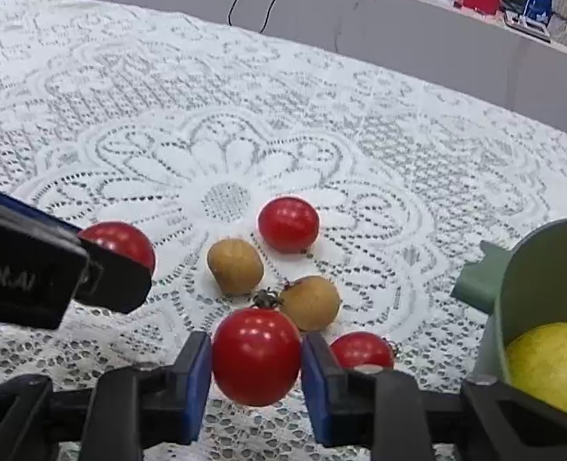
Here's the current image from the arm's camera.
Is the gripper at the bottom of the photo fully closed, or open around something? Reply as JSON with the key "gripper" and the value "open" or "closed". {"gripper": "open"}
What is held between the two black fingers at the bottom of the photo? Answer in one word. Tomato
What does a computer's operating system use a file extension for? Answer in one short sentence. It uses the extension to tell what type of file it is and which program should open it.
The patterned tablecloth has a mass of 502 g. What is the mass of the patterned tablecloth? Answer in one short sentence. The patterned tablecloth has a mass of 502 g.
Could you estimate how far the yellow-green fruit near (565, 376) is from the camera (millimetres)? Roughly 172 millimeters.
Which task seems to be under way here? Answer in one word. Picking
